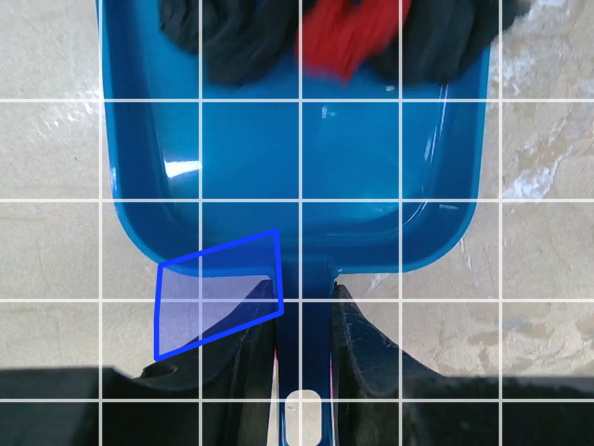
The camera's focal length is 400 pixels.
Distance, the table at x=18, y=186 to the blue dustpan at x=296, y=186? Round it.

0.11 m

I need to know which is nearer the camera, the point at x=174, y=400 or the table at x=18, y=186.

the point at x=174, y=400

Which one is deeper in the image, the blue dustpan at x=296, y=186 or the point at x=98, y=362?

the point at x=98, y=362

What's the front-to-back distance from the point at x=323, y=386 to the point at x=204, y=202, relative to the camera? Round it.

0.02 m

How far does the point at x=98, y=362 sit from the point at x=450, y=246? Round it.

0.17 m

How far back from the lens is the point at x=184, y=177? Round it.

0.15 m

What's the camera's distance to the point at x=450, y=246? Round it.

0.13 m

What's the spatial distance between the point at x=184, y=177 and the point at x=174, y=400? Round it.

0.11 m

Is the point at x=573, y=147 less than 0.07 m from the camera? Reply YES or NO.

NO

